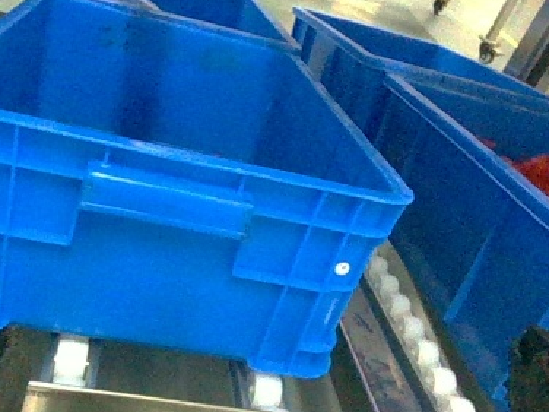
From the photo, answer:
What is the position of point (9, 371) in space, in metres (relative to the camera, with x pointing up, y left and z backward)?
(-0.026, 0.041, -0.086)

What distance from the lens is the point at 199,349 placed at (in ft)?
1.402

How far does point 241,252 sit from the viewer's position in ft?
1.233

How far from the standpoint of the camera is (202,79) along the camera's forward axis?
0.746m

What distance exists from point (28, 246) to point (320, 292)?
197 mm

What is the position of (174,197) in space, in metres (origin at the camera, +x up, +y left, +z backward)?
(0.005, 0.059, -0.341)

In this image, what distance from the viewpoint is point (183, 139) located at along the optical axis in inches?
30.47

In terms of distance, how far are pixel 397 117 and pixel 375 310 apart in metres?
0.275

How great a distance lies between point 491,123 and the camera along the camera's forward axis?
0.861 metres

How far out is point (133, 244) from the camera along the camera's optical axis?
366mm

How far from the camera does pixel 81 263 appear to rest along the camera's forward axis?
0.369 m

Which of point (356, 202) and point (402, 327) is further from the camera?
point (402, 327)

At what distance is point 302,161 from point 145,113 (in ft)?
0.845

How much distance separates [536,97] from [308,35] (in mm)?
388

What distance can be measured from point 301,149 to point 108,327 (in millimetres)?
297

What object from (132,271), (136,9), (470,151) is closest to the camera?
(132,271)

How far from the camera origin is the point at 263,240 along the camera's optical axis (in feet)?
1.246

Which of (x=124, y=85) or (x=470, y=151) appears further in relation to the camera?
(x=124, y=85)

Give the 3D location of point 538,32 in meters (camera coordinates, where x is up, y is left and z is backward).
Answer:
(0.307, -0.464, -1.095)

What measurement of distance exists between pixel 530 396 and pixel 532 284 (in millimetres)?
433

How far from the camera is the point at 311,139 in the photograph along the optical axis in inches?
23.40

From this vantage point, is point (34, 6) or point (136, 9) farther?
point (136, 9)

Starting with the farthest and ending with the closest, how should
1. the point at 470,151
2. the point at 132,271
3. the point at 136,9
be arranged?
1. the point at 136,9
2. the point at 470,151
3. the point at 132,271
